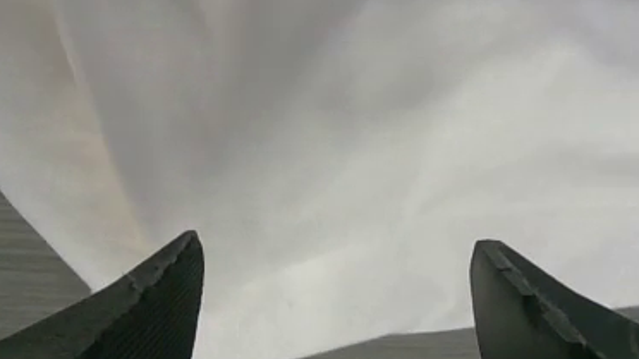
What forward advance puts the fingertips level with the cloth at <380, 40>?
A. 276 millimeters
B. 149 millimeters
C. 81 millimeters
C
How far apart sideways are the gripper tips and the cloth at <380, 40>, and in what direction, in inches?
right 0.4 inches
